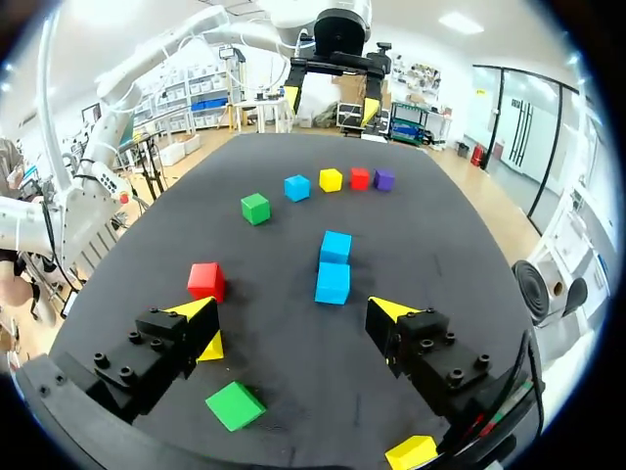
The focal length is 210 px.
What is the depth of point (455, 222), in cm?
29.9
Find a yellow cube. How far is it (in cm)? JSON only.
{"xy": [331, 178], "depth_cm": 34.8}
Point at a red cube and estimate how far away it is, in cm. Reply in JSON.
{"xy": [207, 283], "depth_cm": 17.5}
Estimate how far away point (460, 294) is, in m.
0.191
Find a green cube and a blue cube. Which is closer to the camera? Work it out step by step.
Green cube: pixel (255, 206), depth: about 27.4 cm
Blue cube: pixel (334, 276), depth: about 18.8 cm
Comparison: 18.8 < 27.4
Closer to the camera: blue cube
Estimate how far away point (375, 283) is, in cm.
21.4
